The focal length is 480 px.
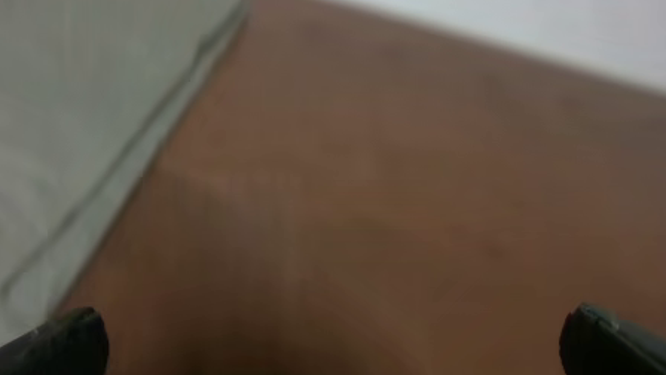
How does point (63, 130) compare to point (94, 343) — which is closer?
point (94, 343)

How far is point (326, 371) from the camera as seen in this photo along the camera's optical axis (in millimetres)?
239

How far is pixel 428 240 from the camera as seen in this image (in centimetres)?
31.8

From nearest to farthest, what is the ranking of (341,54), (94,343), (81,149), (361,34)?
(94,343), (81,149), (341,54), (361,34)

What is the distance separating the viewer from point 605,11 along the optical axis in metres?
0.55

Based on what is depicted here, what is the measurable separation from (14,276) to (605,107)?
1.857 feet

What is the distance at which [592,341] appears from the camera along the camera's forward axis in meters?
0.09

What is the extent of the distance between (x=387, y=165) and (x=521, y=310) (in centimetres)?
13.5

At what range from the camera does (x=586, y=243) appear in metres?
0.36

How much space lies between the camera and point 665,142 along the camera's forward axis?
510 mm

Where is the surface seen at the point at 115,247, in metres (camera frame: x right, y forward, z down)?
(-0.115, 0.257, 0.032)

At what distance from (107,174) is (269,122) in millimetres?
122

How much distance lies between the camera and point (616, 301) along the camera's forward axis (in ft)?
1.05

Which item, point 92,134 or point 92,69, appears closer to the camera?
point 92,134

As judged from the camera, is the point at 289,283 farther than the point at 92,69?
No

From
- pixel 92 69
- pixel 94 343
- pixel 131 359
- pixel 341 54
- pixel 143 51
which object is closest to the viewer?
pixel 94 343

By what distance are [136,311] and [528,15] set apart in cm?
53.4

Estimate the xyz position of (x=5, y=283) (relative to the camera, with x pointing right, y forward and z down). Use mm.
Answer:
(-154, 229, 45)

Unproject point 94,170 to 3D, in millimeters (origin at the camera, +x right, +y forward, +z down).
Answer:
(-144, 291, -11)

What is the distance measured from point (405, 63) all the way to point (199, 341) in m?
0.35

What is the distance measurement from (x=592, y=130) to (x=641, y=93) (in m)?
0.17

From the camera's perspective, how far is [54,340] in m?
0.08

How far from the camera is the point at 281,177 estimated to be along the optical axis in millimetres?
327
